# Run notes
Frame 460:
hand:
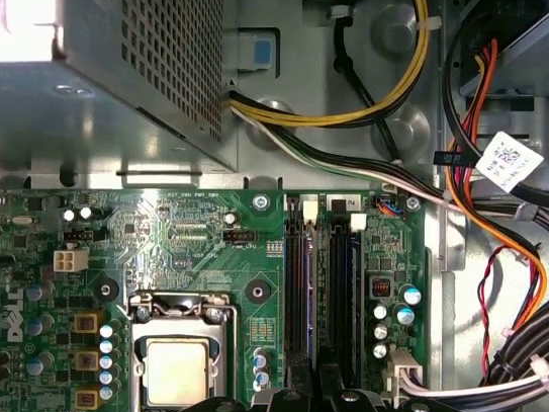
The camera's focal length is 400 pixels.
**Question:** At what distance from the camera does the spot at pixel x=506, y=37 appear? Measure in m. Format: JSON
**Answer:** {"estimate_m": 0.14}

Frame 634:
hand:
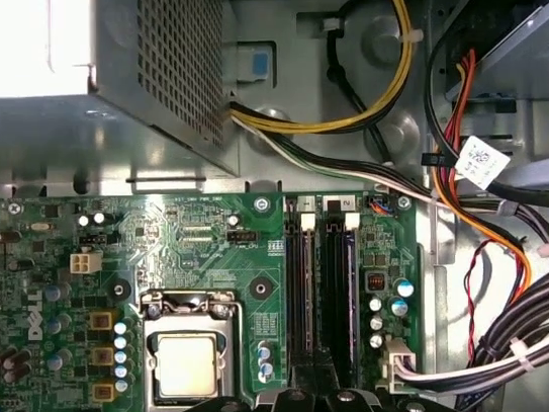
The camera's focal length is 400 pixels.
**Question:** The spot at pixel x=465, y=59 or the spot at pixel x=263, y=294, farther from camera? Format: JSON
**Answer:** {"estimate": "spot at pixel x=263, y=294"}

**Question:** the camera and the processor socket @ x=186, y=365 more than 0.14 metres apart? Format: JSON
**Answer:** {"estimate": true}

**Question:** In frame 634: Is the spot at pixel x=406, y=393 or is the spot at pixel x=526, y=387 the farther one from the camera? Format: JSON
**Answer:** {"estimate": "spot at pixel x=526, y=387"}

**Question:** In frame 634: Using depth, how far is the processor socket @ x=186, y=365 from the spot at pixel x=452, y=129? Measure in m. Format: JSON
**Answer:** {"estimate_m": 0.17}

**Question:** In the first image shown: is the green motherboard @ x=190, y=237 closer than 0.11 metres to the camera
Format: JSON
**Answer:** {"estimate": false}

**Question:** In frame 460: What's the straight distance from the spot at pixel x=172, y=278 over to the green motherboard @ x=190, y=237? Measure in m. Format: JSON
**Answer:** {"estimate_m": 0.02}

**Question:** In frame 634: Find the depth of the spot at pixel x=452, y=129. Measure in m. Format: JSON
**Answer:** {"estimate_m": 0.17}

